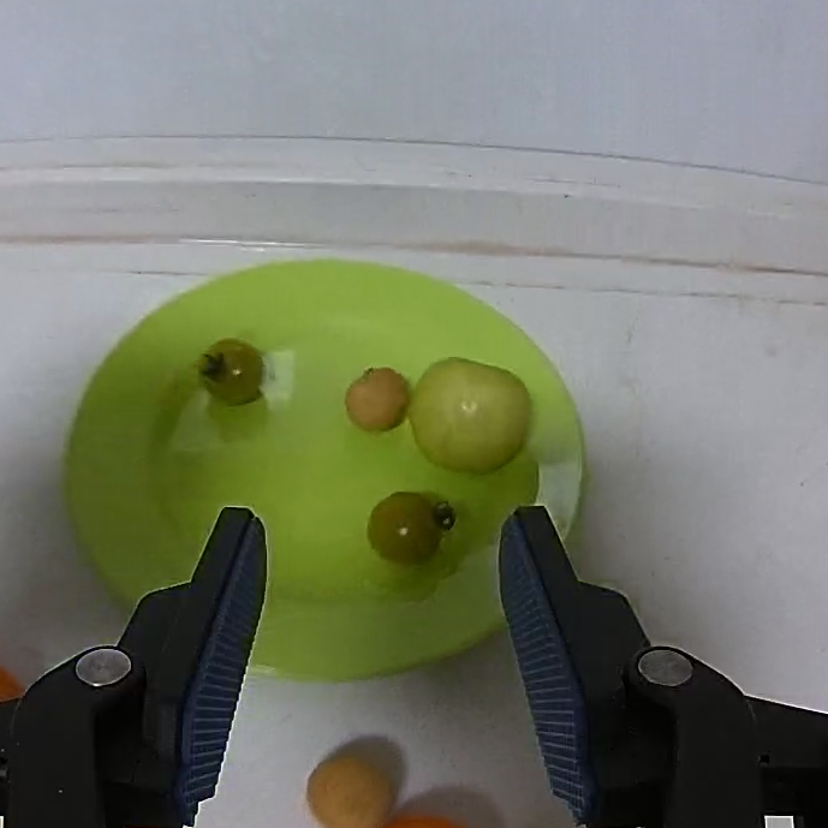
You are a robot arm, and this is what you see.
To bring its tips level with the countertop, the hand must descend 15.2 cm.
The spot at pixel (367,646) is 1.7 cm above the countertop.
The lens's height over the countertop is 26.7 cm.
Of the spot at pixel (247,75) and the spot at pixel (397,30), the spot at pixel (397,30) is higher.
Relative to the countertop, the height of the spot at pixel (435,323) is 1.6 cm.
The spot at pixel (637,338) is 0.0 cm above the countertop.
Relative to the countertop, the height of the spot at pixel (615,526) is 0.0 cm.
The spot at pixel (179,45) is 11.9 cm above the countertop.
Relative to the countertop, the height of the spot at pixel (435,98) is 9.2 cm.
